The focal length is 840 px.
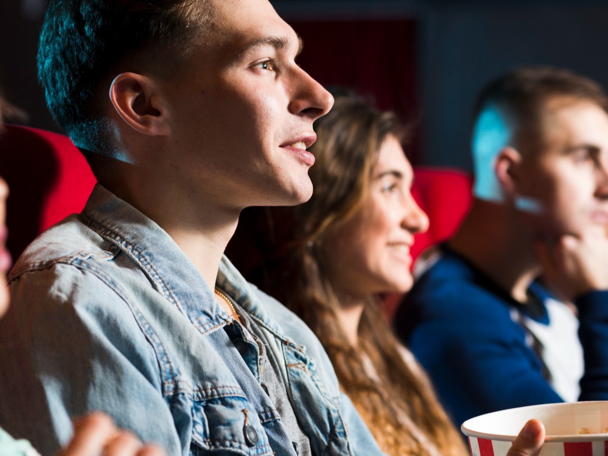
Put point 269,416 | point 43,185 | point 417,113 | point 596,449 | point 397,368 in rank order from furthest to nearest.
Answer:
point 417,113
point 397,368
point 43,185
point 269,416
point 596,449

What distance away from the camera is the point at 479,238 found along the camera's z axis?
161cm

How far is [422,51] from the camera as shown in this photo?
3793mm

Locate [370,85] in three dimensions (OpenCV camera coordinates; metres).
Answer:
(0.30, -0.65, 3.81)

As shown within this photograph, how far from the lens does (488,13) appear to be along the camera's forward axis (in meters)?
3.76

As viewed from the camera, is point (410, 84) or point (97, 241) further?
point (410, 84)

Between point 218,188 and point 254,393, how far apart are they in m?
0.20

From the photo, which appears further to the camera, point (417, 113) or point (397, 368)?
point (417, 113)

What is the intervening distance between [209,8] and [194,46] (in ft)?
0.15

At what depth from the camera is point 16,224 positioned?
3.02ft

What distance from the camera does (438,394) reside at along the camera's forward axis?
1392 mm

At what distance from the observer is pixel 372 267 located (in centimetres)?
125

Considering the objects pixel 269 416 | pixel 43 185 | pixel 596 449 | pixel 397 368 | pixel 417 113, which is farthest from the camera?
pixel 417 113

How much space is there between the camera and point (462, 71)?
12.3 ft

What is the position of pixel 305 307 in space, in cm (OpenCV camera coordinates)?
(0, 12, 122)

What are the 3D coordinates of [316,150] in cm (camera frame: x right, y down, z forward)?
(2, -11, 122)

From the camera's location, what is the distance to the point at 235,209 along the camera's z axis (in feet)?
2.82

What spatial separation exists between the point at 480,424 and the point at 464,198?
4.09 feet

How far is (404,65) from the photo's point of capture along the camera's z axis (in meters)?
3.78

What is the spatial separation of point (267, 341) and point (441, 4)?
3.15m

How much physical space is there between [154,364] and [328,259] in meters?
0.60

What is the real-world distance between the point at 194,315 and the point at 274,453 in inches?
5.7

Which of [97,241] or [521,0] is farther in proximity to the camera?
[521,0]
